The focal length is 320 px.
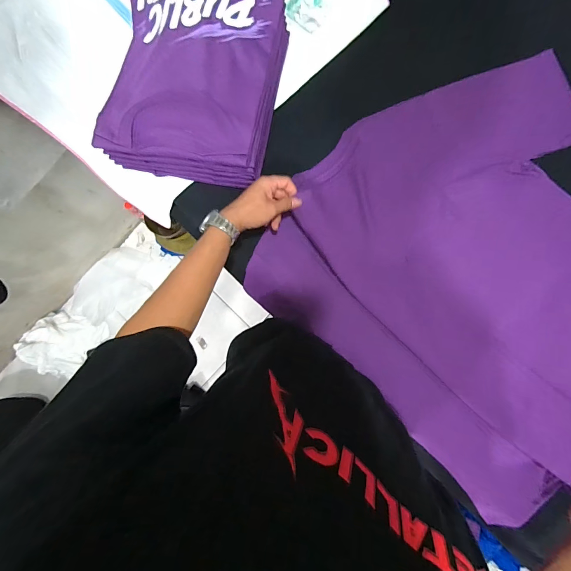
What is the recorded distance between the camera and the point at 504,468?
579 millimetres

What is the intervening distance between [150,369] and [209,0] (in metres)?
0.59

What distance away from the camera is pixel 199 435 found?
16.04 inches

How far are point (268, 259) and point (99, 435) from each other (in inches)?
15.09

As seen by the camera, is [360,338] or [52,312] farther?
[52,312]

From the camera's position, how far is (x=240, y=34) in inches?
20.34

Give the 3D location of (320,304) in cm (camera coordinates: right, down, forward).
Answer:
(7.0, 3.3, 62.0)

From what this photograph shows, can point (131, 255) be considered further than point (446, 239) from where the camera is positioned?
Yes

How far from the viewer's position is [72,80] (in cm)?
70.5

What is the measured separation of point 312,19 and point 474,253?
0.57 m

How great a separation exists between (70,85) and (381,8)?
71.2cm

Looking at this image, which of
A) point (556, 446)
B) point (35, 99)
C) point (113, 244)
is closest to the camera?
point (556, 446)

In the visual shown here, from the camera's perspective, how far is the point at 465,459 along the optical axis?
1.994 feet

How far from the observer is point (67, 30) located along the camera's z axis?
660mm

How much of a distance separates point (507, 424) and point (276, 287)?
0.47 meters

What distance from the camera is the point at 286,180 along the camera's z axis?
53.5 cm

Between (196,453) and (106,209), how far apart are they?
3.784 feet

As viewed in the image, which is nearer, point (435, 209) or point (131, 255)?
point (435, 209)

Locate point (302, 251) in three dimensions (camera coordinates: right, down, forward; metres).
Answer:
(0.033, -0.069, 0.608)

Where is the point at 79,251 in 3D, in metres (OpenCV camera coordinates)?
(-0.842, -0.145, 1.295)

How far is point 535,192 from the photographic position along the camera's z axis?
55.6cm

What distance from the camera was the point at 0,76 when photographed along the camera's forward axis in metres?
0.64

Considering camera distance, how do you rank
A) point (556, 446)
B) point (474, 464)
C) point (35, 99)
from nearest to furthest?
point (556, 446), point (474, 464), point (35, 99)
